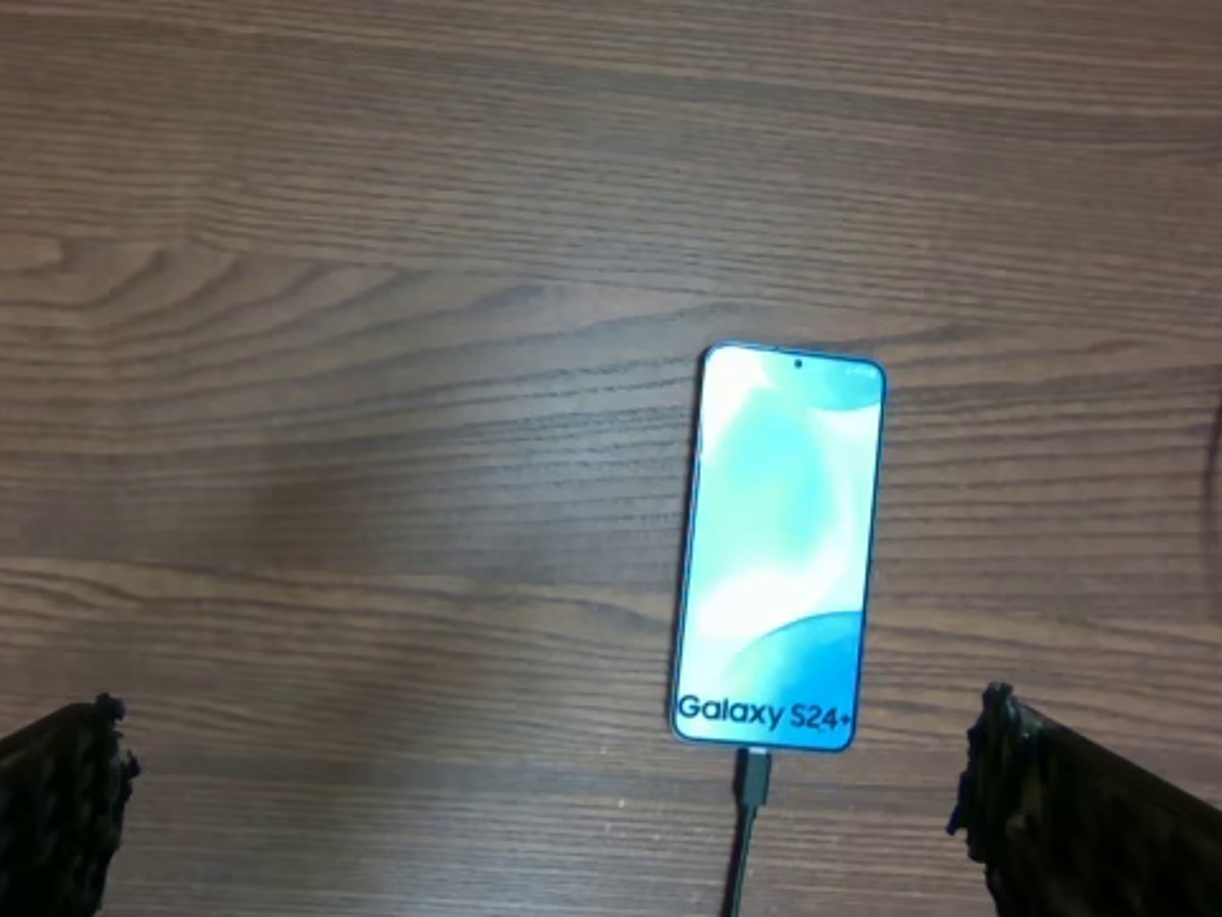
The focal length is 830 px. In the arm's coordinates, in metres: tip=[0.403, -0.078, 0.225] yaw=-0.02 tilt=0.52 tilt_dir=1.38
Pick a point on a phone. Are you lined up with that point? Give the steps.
Phone: at (790, 406)
Where the gripper would land: (459, 577)
Offset right in the image ≈ 0.130 m
Offset up in the image ≈ 0.069 m
Image right, in the arm's axes = (cos(yaw), sin(yaw)) = (cos(-0.02), sin(-0.02)) = (1.000, -0.020)
Image up, in the arm's axes = (-sin(yaw), cos(yaw)) = (0.020, 1.000)
Move = offset right × image right + offset up × image up = 0.130 × (1.000, -0.020) + 0.069 × (0.020, 1.000) = (0.131, 0.066) m
New position = tip + move = (0.403, -0.078) + (0.131, 0.066) = (0.534, -0.012) m
Distance to move = √(0.131² + 0.066²) = 0.147 m
Lined up (within 0.02 m)? 0.147 ≥ 0.02, so no
